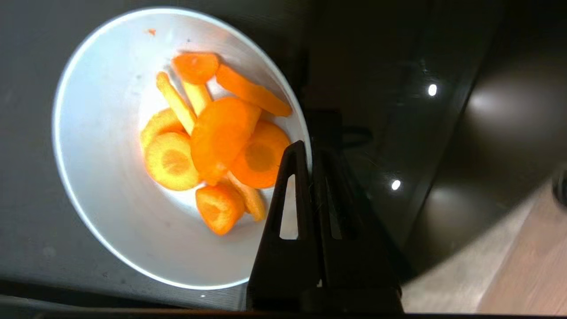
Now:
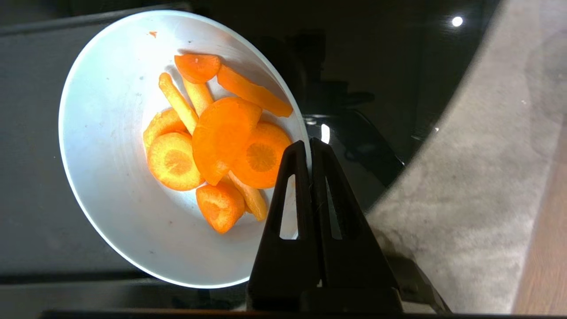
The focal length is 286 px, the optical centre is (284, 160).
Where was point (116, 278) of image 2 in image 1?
[36, 297]
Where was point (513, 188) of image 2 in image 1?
[474, 260]
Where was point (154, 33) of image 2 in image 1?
moved
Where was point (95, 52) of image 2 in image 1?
moved
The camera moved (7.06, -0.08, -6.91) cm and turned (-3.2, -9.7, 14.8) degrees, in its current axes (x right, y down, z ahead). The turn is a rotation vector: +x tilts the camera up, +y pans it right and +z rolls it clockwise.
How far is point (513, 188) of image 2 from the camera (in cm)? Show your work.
Match in image 1: (474, 260)
Lens distortion: small
Corrected for the turn = (474, 260) rotated by (3.2, 9.7, -14.8) degrees = (571, 191)
Parallax in x = 571 − 513 = 58 px
Pixels from centre = 571 − 284 = 287 px
Depth = (focal length × move right − pixels from centre × move ahead) / parallax = (286 × 7.06 − 287 × (-6.91)) / 58 = (2019.16 − (-1983.17)) / 58 = 4002.33 / 58 = 69.0 cm
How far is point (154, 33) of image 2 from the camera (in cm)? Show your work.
Match in image 1: it moved, so can't triangulate
Depth by eye ≈ 13.5 cm
